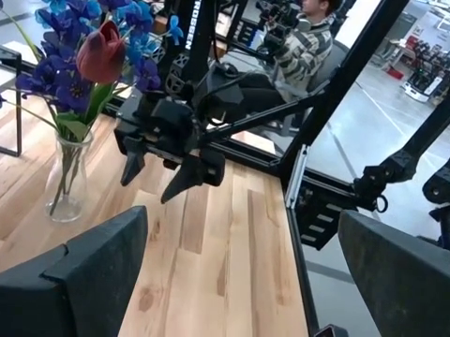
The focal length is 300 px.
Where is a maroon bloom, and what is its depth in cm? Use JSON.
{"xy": [101, 51], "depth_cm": 26.8}
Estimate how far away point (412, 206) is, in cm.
288.5
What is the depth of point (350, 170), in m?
2.847
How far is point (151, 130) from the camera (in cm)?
47.9
